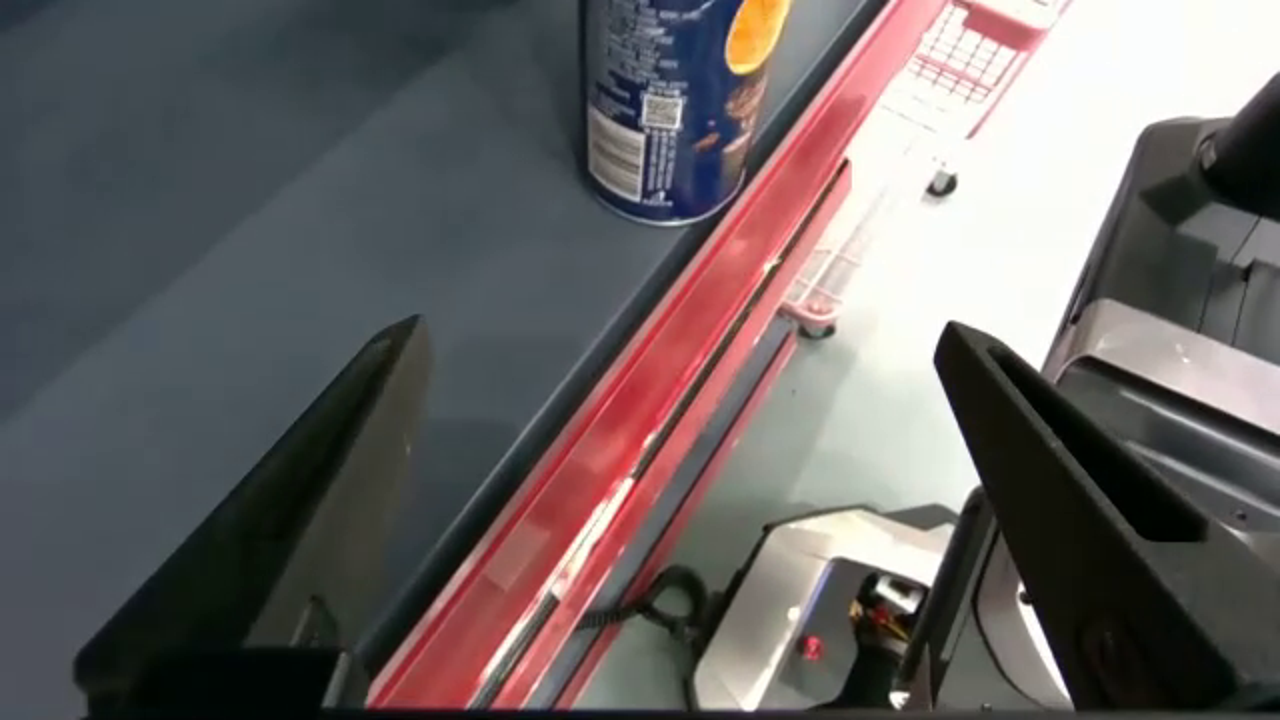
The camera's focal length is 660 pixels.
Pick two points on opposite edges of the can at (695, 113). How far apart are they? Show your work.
Actual size ≈ 5.9 cm
Opposite edges: (587, 113), (759, 113)
Size in pixels = 759 − 587 = 172 px
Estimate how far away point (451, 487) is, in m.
0.21
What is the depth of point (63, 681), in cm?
18.0
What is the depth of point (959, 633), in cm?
35.2
